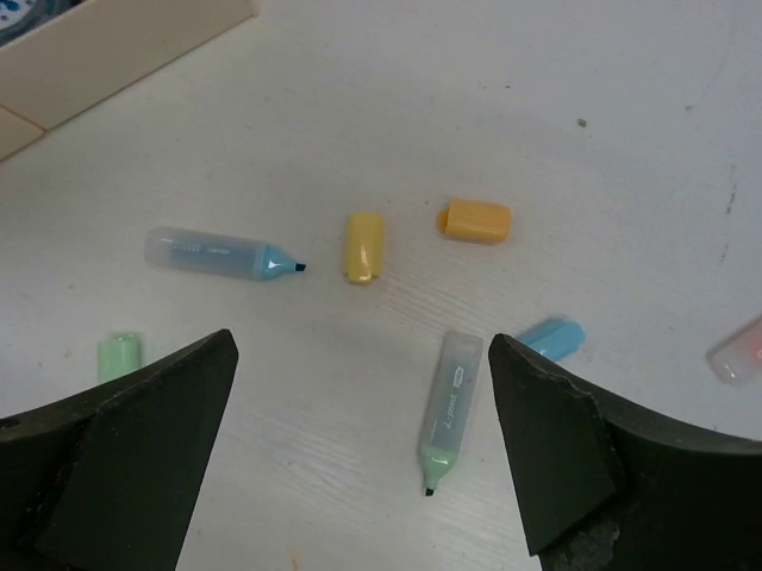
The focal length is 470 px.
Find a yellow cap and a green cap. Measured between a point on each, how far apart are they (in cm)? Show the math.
Yellow cap: pixel (363, 255), depth ≈ 29.1 cm
Green cap: pixel (120, 353), depth ≈ 28.7 cm
Gap in the image plane ≈ 16.3 cm
Depth gap = 29.1 - 28.7 = 0.4 cm
Straight-line distance = sqrt(gap in the image plane^2 + depth gap^2) = sqrt(16.3^2 + 0.4^2) = 16.3 cm
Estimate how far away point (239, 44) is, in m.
0.318
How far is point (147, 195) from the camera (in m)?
0.311
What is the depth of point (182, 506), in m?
0.113
